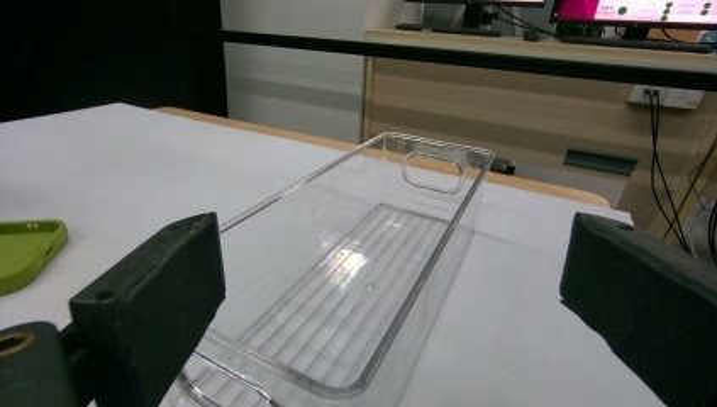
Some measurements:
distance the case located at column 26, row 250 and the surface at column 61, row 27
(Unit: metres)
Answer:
1.418 m.
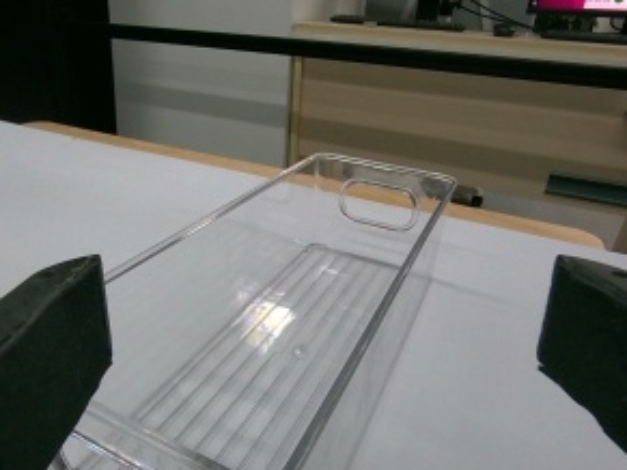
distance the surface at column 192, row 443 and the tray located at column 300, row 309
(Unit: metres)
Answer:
0.111 m.
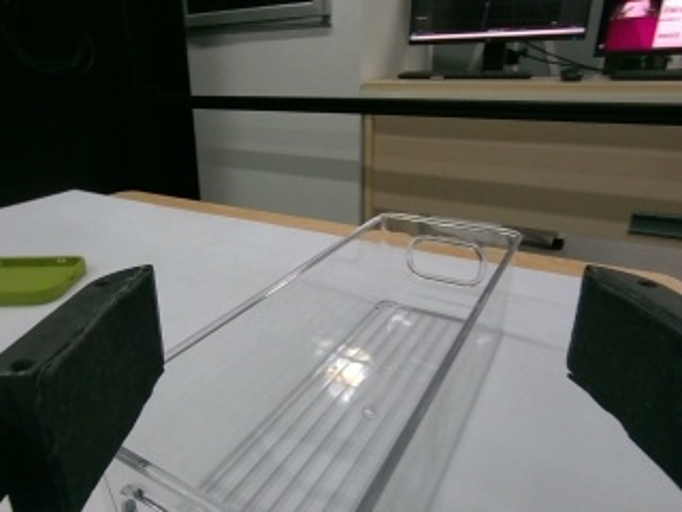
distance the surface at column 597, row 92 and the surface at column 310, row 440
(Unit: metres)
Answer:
1.283 m.
